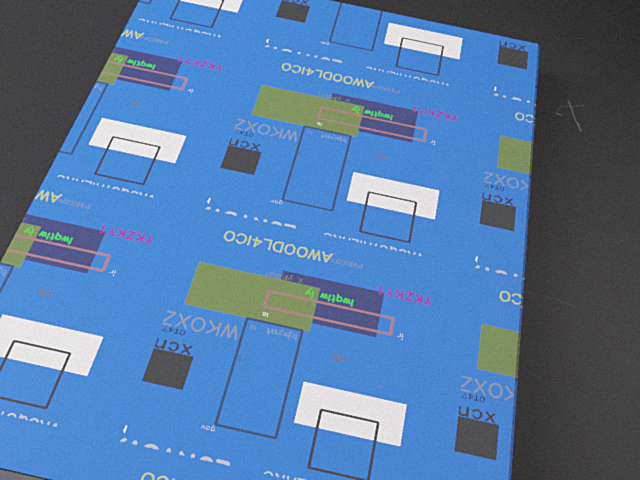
If you measured straight from the surface at (632, 125) to the surface at (13, 414) with a ruler, what would you get? (Unit: mm) -> 272 mm
Is it the case that the surface at (393, 294) lies farther from the camera than the surface at (631, 217)? True or false? -> False
What is the depth value of the surface at (13, 414)? (Unit: mm) -> 290 mm
